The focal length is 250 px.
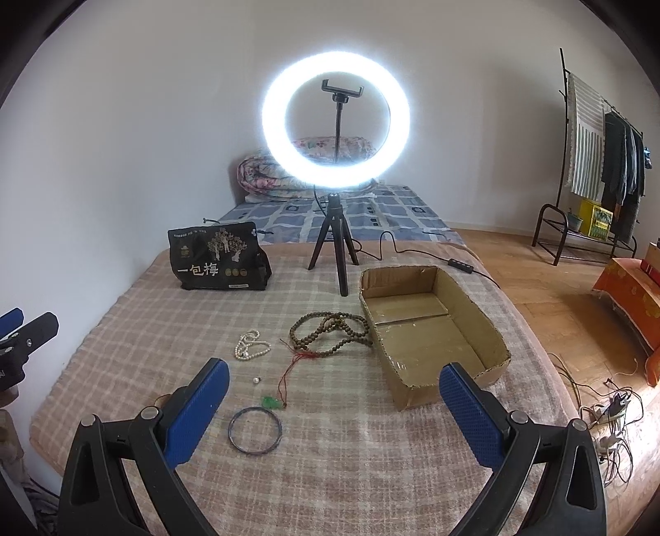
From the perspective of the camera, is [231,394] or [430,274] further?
[430,274]

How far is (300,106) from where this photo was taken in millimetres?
1362

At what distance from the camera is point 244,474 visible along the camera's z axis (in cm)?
21.9

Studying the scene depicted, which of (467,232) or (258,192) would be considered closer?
(258,192)

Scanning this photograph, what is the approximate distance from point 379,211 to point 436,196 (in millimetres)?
898

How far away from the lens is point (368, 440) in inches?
10.15

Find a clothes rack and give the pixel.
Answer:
[564,151]

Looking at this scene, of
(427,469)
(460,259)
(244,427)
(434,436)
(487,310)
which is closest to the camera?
(427,469)

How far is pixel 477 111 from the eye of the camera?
1258 mm

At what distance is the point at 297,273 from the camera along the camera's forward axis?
59.0 centimetres

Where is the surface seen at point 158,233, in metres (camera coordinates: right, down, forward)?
(-0.573, -0.173, 0.682)

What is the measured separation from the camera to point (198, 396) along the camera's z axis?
0.249 feet

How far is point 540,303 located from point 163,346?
1481 millimetres

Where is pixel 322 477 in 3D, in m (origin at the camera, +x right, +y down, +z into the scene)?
(-0.010, 0.210, 0.221)

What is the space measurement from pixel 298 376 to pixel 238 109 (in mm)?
1461

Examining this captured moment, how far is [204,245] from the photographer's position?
0.505 m

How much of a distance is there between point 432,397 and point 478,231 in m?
1.877

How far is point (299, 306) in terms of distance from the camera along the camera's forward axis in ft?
1.590

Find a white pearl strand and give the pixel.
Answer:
[250,351]

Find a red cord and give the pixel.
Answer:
(280, 384)

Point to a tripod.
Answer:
(336, 119)

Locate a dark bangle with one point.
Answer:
[255,430]
